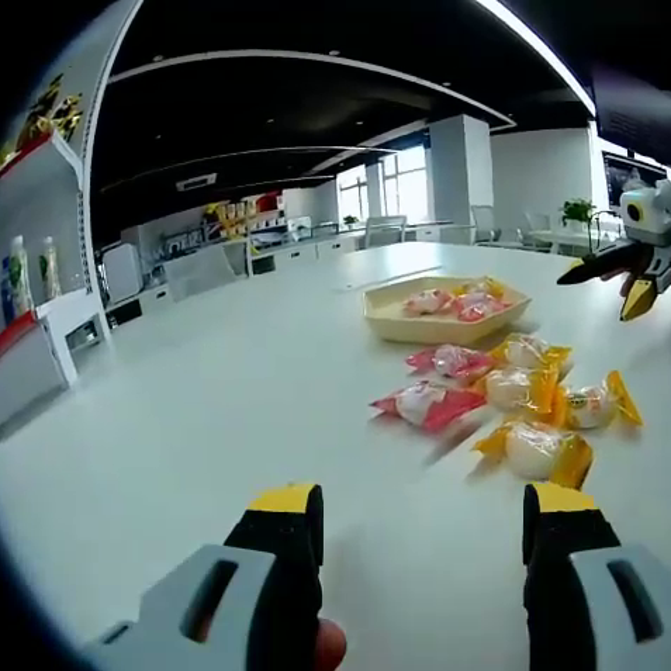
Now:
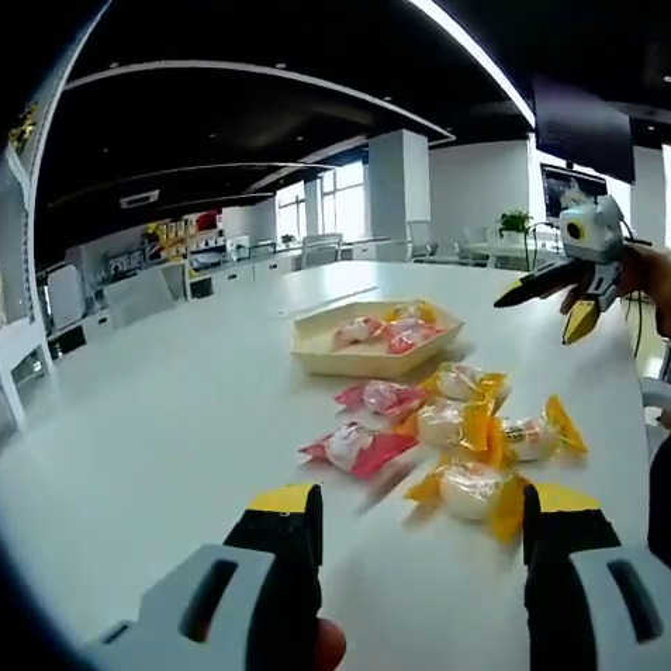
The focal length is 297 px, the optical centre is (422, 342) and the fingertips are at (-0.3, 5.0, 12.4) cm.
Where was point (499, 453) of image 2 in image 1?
[562, 416]
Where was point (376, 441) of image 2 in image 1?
[447, 397]
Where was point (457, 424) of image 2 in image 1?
[525, 386]
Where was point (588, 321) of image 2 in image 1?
[645, 299]
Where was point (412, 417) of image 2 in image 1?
[481, 379]
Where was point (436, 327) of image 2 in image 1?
[504, 301]
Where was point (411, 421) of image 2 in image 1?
[480, 383]
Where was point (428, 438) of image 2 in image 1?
[496, 399]
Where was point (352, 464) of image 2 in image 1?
[424, 417]
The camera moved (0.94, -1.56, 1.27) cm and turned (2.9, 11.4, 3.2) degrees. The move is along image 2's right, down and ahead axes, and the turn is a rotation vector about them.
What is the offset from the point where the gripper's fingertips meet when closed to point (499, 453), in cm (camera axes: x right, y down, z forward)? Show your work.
In image 1: (562, 416)
Lens distortion: large, but it mostly cancels out here
With the camera's turn undone = (562, 416) rotated by (-2.9, -11.4, -3.2) degrees = (500, 420)
Shift in y = 420 - 453 = -33 px
Pixels from centre = 420 - 342 = 78 px
Depth = (focal length · move down - pixels from centre · move ahead) / shift = (297 · (-1.56) - 78 · 1.27) / (-33) = (-463.32 - 99.06) / (-33) = -562.38 / (-33) = 17.0 cm
Right of the camera ≈ 4.7 cm
Down from the camera ≈ 6.8 cm
From the fingertips = (right, down, depth) - fingertips = (4.7, 6.8, 17.0) - (-0.3, 5.0, 12.4) = (5.0, 1.8, 4.6) cm
Between the fingers? no
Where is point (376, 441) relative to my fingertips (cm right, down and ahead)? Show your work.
In image 1: (447, 397)
Lens distortion: too large to triangulate
Depth by eye ≈ 16.7 cm
Right of the camera ≈ -2.7 cm
Down from the camera ≈ 5.8 cm
From the fingertips = (right, down, depth) - fingertips = (-2.7, 5.8, 16.7) - (-0.3, 5.0, 12.4) = (-2.4, 0.8, 4.3) cm
Between the fingers? no
